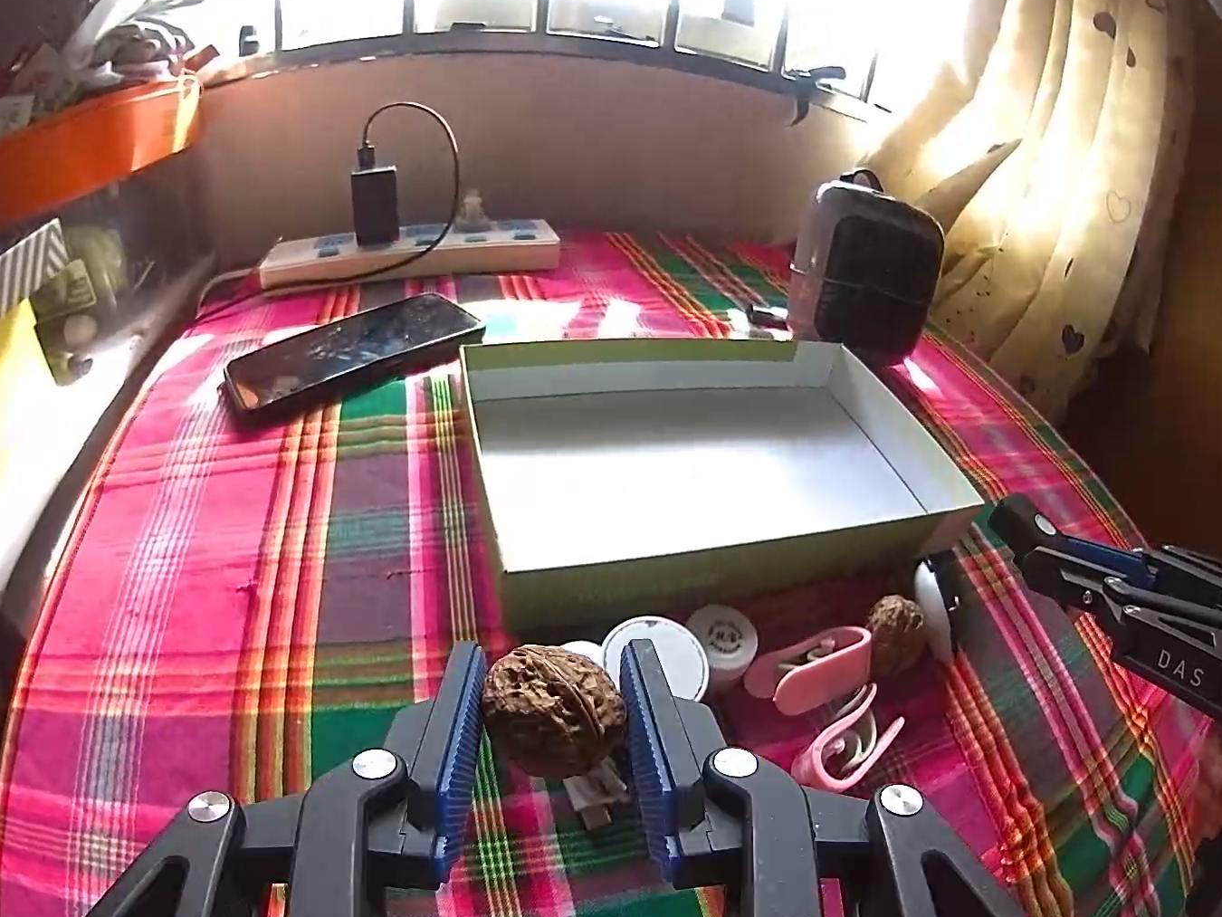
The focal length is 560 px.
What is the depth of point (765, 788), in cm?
6.8
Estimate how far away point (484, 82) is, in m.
0.445
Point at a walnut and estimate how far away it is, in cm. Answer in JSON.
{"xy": [552, 711], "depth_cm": 10.3}
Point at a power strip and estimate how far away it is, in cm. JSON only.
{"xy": [522, 244], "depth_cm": 42.7}
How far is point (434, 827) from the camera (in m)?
0.068
